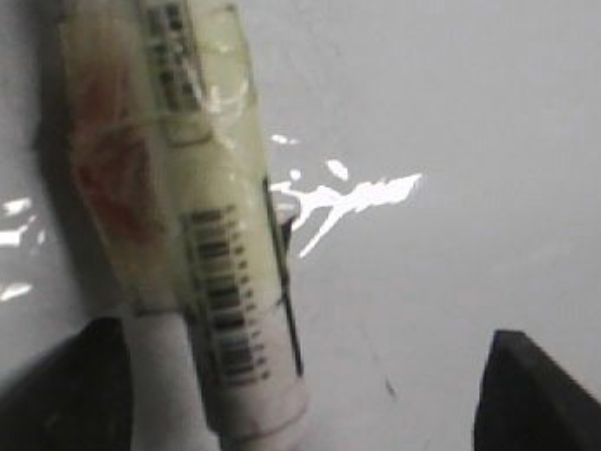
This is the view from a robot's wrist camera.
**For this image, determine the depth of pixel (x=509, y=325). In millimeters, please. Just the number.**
190

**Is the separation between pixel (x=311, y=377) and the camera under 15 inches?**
yes

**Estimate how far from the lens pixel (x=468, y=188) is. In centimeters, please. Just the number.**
17.8

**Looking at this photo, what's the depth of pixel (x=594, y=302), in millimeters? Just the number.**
209

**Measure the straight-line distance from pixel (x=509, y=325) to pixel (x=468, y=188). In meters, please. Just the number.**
0.033

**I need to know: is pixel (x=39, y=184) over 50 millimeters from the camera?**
yes

